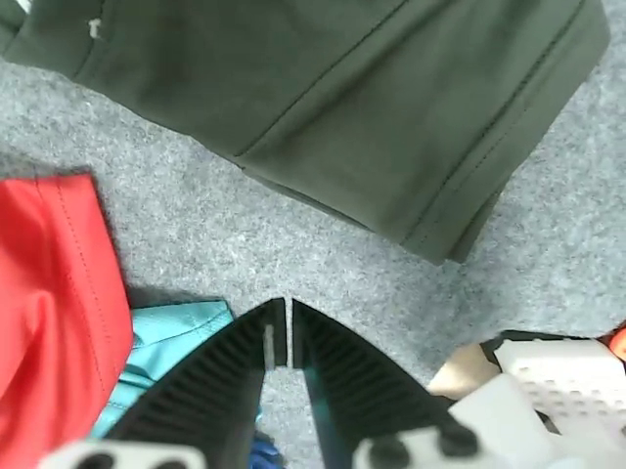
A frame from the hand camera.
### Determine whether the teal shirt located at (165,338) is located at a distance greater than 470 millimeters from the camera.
no

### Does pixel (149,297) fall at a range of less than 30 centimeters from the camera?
yes

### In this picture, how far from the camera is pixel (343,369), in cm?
roughly 10.0 centimeters

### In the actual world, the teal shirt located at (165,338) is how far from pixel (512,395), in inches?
roughly 6.4 inches

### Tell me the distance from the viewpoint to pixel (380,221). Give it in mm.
roughly 192 millimeters

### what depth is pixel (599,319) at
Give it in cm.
roughly 21.4 centimeters

